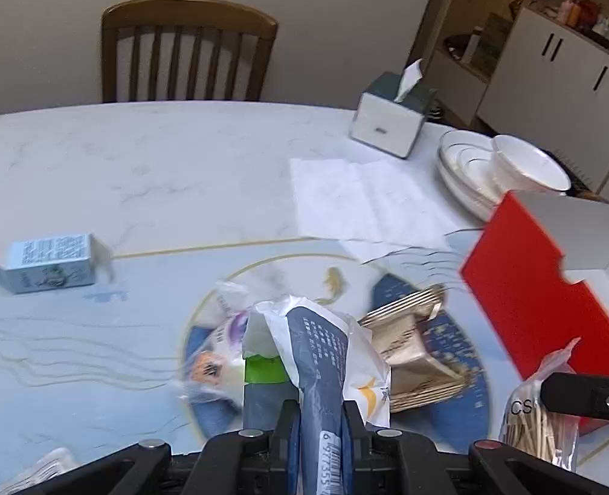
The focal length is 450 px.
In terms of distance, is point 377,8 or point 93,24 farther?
point 377,8

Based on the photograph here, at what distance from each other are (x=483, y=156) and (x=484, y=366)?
34.0 cm

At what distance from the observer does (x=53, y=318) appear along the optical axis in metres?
0.30

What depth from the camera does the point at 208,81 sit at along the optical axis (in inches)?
46.15

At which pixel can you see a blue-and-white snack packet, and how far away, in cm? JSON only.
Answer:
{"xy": [318, 348], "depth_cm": 14.7}

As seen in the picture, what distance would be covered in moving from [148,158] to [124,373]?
0.28 meters

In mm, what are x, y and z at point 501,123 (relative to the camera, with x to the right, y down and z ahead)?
(1153, -762, 2444)

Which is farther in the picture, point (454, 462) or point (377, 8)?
point (377, 8)

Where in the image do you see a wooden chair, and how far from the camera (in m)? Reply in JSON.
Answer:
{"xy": [190, 14], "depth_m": 1.023}

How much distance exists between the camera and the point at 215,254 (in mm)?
390

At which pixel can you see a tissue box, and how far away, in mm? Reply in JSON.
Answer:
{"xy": [393, 112], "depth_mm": 572}

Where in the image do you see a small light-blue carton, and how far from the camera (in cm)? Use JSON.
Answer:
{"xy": [46, 263], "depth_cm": 30.1}

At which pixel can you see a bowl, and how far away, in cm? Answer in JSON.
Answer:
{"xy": [505, 167], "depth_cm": 49.4}

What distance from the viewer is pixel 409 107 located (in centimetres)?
56.6

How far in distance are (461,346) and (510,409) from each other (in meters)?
0.17

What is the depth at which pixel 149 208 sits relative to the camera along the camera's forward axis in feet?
1.37

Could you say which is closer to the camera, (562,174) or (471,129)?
(562,174)

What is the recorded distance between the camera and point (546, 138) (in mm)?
2142

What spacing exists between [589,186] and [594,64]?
63.6 centimetres

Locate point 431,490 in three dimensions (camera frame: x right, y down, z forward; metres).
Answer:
(0.023, 0.043, 0.070)

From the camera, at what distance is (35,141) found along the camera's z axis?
46.9 centimetres

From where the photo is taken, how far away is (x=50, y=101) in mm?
1067
